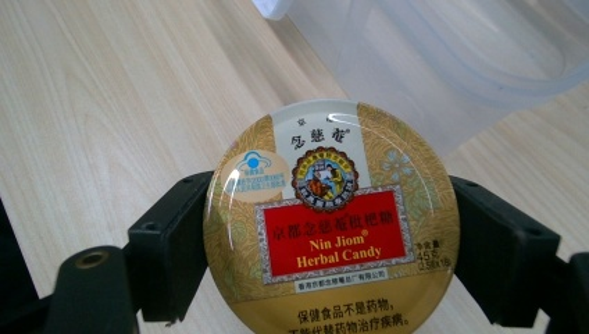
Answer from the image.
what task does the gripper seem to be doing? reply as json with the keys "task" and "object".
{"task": "holding or picking up a tin near a clear plastic container, maybe to move it", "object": "herbal candy tin"}
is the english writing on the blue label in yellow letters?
the label with the yellow english letters is red, not blue.
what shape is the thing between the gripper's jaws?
round, like a disc
Tell me how far it is between the round gold candy tin at (332, 223) and the box at (443, 48).
22.9 centimeters
